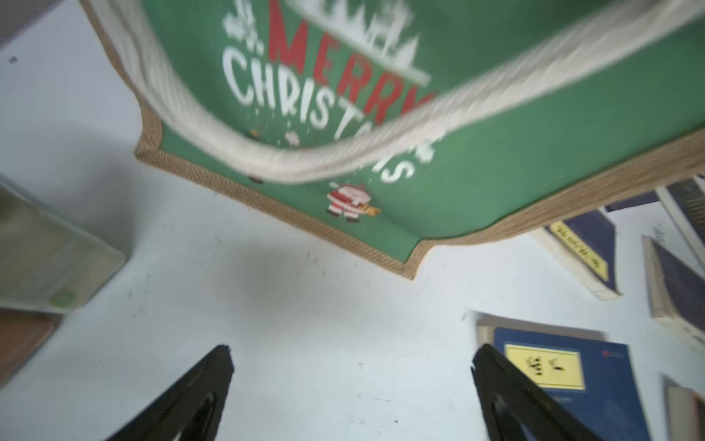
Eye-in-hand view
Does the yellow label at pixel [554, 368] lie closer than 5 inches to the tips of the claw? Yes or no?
no
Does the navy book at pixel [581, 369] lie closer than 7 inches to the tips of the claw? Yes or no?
no
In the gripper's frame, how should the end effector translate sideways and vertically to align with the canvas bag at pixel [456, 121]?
1.8 inches right, then 2.9 inches up
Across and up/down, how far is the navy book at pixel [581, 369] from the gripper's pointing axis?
8.8 inches right, then 5.7 inches down
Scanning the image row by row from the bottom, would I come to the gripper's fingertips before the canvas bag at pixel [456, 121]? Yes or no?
yes
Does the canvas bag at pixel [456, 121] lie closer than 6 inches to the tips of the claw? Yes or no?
yes
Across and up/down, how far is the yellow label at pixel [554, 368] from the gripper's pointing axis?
7.5 inches right, then 5.4 inches down
